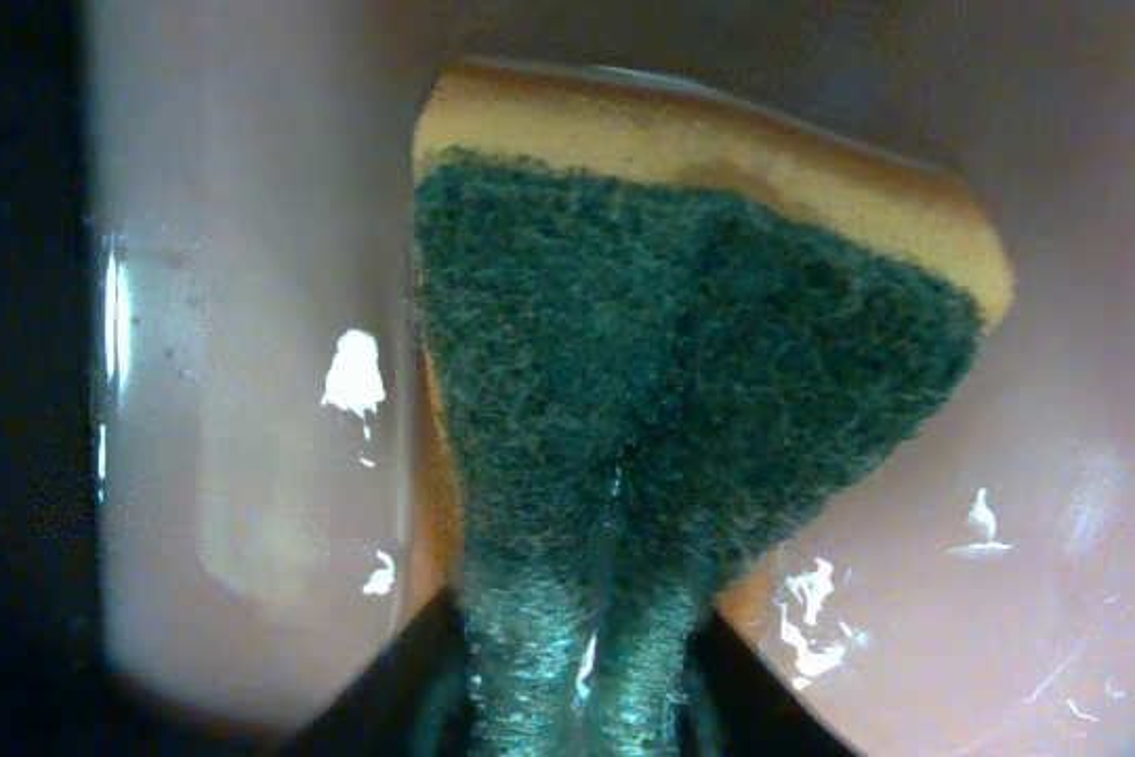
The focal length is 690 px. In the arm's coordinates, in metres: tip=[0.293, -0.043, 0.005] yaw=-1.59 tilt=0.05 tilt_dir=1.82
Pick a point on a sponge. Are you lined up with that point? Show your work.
Sponge: pixel (694, 356)
Spot straight below the gripper: (563, 621)
Error right in the image ≈ 0.013 m
Error up in the image ≈ 0.045 m
Image right, in the arm's axes = (cos(yaw), sin(yaw)) = (cos(-1.59), sin(-1.59)) = (-0.019, -1.000)
Image up, in the arm's axes = (-sin(yaw), cos(yaw)) = (1.000, -0.019)
Move = error right · image right + error up · image up = 0.013 · (-0.019, -1.000) + 0.045 · (1.000, -0.019) = (0.045, -0.014) m
Target = tip + move = (0.293, -0.043) + (0.045, -0.014) = (0.338, -0.057) m
Length of the move = √(0.045² + (-0.014)²) = 0.047 m
Lined up (within 0.02 m)? 0.047 ≥ 0.02, so no
